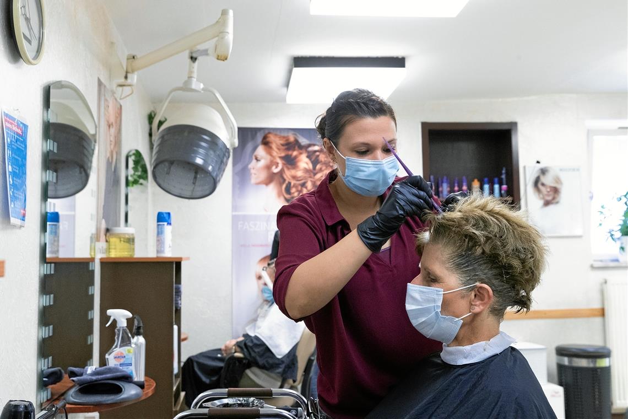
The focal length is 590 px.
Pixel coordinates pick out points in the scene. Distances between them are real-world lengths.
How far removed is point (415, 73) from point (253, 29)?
1439mm

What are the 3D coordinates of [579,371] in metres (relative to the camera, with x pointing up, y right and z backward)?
(-1.24, 2.05, -4.54)

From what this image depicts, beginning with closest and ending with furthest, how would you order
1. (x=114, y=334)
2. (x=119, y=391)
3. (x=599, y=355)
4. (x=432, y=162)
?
(x=119, y=391) < (x=114, y=334) < (x=599, y=355) < (x=432, y=162)

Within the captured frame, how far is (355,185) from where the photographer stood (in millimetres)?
1532

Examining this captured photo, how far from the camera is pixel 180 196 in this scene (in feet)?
9.84

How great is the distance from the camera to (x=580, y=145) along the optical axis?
17.2ft

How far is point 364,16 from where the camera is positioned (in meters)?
3.28

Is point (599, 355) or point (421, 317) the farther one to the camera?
point (599, 355)

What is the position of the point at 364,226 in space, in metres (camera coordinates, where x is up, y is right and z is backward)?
(-0.04, 0.11, -1.28)

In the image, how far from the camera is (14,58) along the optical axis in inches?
67.5

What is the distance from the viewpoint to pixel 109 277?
2863 millimetres

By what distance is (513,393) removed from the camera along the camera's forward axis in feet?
4.33

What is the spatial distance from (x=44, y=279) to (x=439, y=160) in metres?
4.17

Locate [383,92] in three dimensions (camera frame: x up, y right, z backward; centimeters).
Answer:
(89, 53, -452)

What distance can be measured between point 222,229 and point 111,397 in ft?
10.5

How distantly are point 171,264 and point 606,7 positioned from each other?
2.75m

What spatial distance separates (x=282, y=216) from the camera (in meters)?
1.52

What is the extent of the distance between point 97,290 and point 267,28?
5.72 feet

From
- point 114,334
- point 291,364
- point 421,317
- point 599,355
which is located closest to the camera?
point 421,317

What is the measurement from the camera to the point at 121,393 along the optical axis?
6.31 feet

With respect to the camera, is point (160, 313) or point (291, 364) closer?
point (160, 313)

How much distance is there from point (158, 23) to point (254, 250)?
7.38ft
